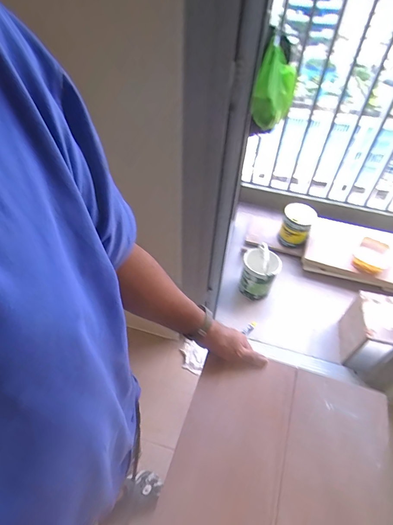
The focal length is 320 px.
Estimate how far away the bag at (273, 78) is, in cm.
114.9
